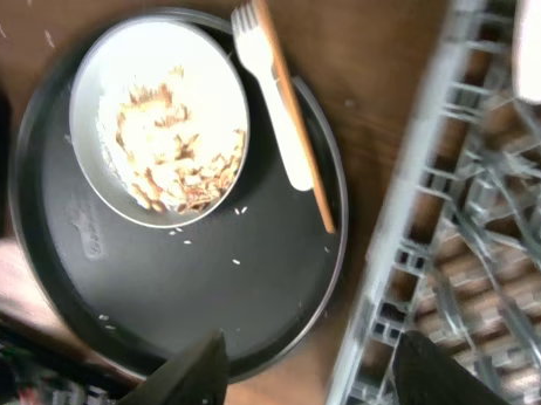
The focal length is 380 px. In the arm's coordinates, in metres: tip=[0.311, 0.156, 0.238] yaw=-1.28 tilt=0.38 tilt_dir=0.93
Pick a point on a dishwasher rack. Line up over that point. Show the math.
Dishwasher rack: at (527, 269)
Where the gripper would land: (378, 215)
Gap right in the image ≈ 0.119 m
Gap up in the image ≈ -0.038 m
Image right, in the arm's axes = (cos(yaw), sin(yaw)) = (cos(-1.28), sin(-1.28)) = (0.287, -0.958)
Image up, in the arm's axes = (-sin(yaw), cos(yaw)) = (0.958, 0.287)
Move = gap right × image right + gap up × image up = 0.119 × (0.287, -0.958) + (-0.038) × (0.958, 0.287) = (-0.002, -0.125) m
Target = tip + move = (0.311, 0.156) + (-0.002, -0.125) = (0.309, 0.031) m
Length of the move = √((-0.002)² + (-0.125)²) = 0.125 m
Lined up to begin with (within 0.02 m)? 0.125 ≥ 0.02, so no
